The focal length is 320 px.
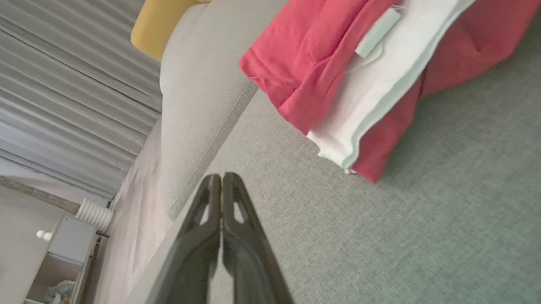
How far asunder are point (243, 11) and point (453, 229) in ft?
2.324

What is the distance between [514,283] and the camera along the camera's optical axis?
122mm

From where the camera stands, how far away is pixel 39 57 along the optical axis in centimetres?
303.9

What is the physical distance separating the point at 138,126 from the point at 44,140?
1117 millimetres

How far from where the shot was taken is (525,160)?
0.137m

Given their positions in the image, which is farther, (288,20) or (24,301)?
(24,301)

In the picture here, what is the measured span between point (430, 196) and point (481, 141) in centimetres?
3.2

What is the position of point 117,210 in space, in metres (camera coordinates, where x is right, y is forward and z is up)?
(-1.652, 3.216, -0.633)

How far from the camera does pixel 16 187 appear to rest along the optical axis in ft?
9.220

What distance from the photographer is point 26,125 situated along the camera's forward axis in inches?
127.65

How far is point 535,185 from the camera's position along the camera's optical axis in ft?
0.430

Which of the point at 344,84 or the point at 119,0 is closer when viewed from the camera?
the point at 344,84

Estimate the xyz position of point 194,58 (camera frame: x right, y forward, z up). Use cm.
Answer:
(-23.8, 97.7, 29.5)

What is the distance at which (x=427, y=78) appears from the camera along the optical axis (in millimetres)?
166

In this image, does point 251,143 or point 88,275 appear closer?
point 251,143

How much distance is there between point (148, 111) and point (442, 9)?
3796 mm

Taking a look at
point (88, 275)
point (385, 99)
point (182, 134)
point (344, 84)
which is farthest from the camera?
point (88, 275)

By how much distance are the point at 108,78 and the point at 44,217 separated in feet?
5.397

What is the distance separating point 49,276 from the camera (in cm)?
239.3

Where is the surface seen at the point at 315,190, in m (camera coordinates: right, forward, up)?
(0.029, 0.215, -0.026)

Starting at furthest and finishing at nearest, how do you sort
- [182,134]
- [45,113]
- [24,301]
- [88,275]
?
[45,113], [88,275], [24,301], [182,134]

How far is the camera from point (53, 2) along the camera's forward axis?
2.908m

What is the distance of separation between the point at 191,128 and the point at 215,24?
450mm
